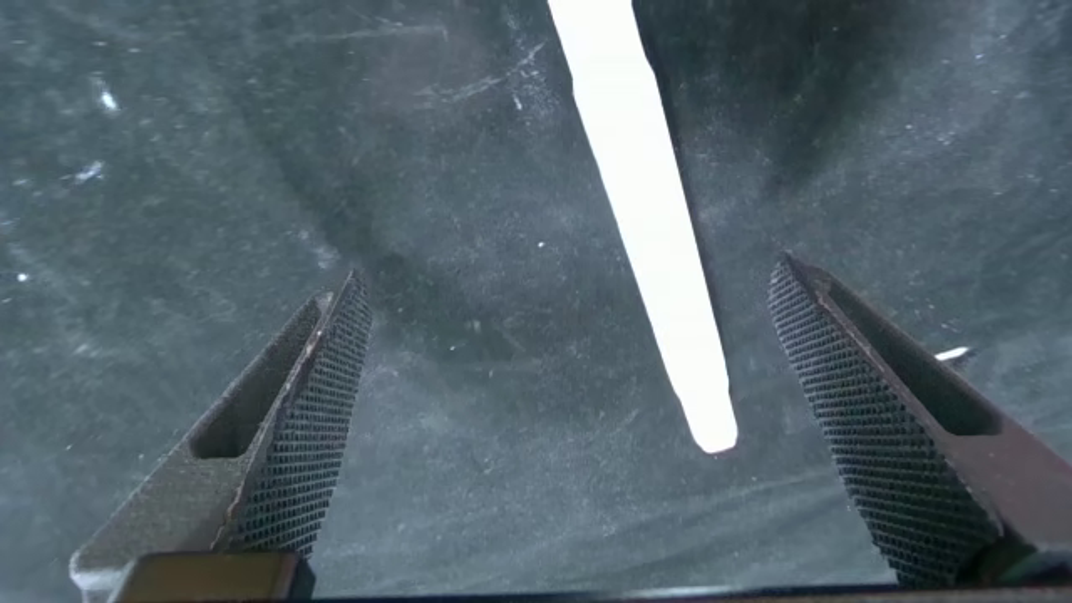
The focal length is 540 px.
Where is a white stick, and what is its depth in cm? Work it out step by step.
Location: (645, 218)
Edge pixels: (618, 231), (689, 210)
Size in pixels = √((689 - 618)² + (231 - 210)²) = 74 px
Actual size ≈ 1.7 cm
Depth = focal length · actual size / size in pixels = 540 · 1.7 / 74 = 12.4 cm
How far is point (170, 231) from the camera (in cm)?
11.2
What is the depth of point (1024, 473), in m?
0.07
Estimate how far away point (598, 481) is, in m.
0.18
